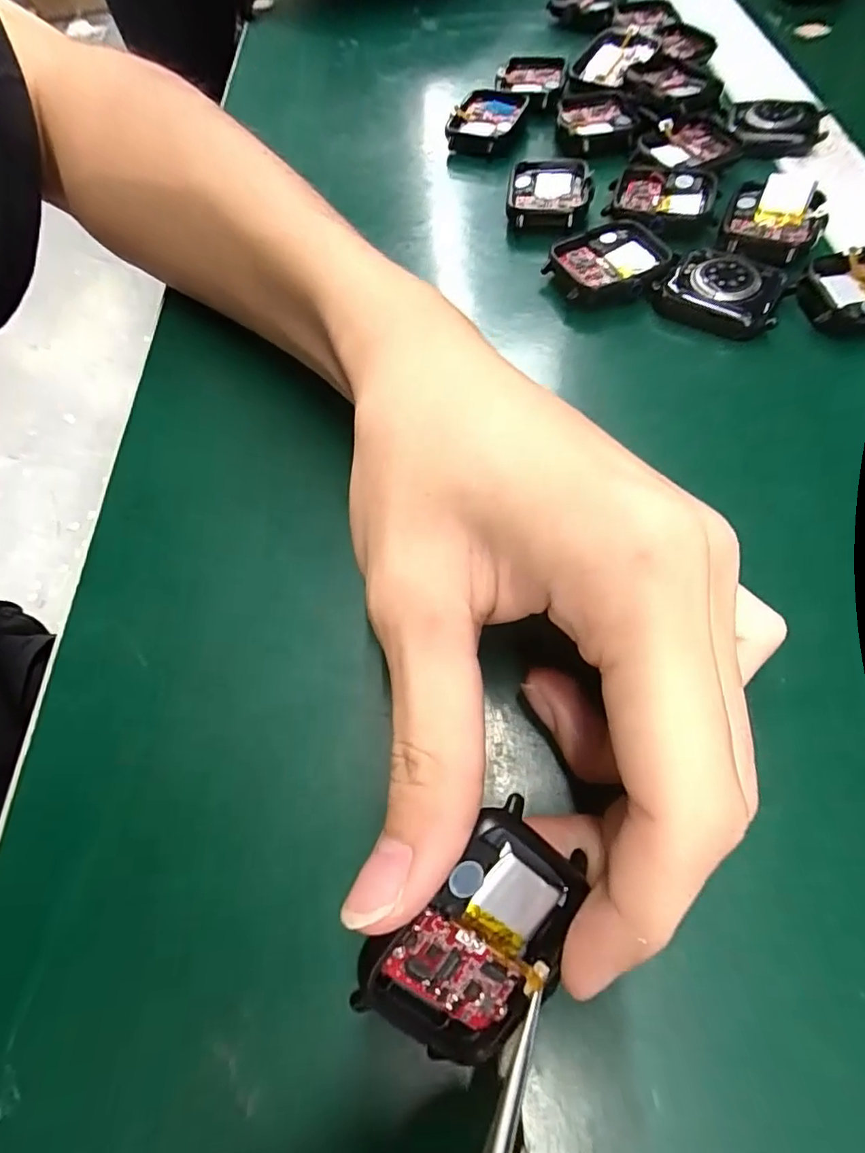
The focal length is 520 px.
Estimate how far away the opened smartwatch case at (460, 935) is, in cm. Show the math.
Edge pixels: (578, 854), (414, 1040)
True size ~ 5.2 cm
Size in pixels = sqrt((578 - 414)**2 + (1040 - 854)**2) = 248 px
Depth = focal length * true size / size in pixels = 520 * 5.2 / 248 = 10.9 cm
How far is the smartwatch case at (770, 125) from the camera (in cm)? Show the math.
Edge pixels: (727, 117), (825, 114)
True size ~ 4.7 cm
Size in pixels = sqrt((825 - 727)**2 + (117 - 114)**2) = 98 px
Depth = focal length * true size / size in pixels = 520 * 4.7 / 98 = 24.9 cm
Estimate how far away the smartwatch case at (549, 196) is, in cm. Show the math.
Edge pixels: (507, 195), (593, 195)
True size ~ 4.0 cm
Size in pixels = 593 - 507 = 86 px
Depth = focal length * true size / size in pixels = 520 * 4.0 / 86 = 24.2 cm
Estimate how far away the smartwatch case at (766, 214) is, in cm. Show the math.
Edge pixels: (721, 221), (827, 221)
True size ~ 4.4 cm
Size in pixels = 827 - 721 = 106 px
Depth = focal length * true size / size in pixels = 520 * 4.4 / 106 = 21.6 cm
